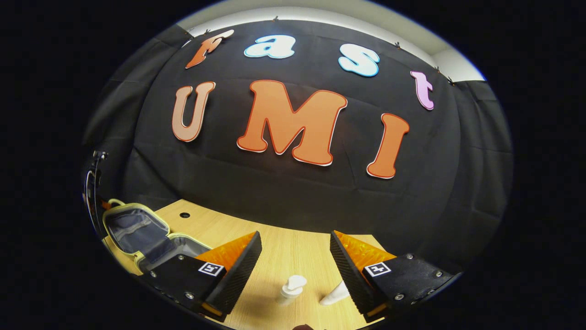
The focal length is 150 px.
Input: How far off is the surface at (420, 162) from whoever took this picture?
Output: Around 510 mm
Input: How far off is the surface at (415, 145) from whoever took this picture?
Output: Around 491 mm
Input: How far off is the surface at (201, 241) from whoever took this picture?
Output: Around 402 mm
